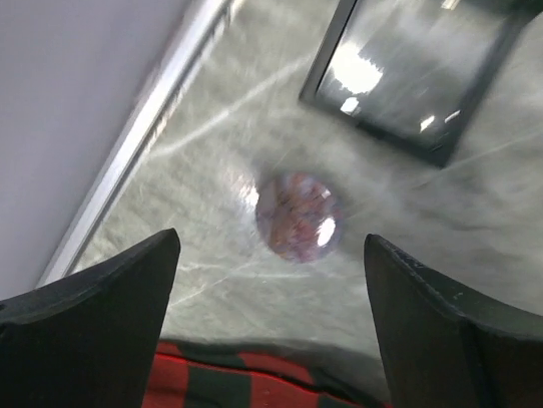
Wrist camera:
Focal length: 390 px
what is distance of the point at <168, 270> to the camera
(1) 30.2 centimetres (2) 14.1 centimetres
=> 2
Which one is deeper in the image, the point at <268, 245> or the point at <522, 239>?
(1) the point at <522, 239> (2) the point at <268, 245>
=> 2
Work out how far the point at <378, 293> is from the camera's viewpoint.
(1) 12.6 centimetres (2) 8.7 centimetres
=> 1
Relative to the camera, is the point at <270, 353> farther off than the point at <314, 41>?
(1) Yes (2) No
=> 1
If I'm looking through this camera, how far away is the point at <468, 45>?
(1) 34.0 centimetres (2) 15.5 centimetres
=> 2
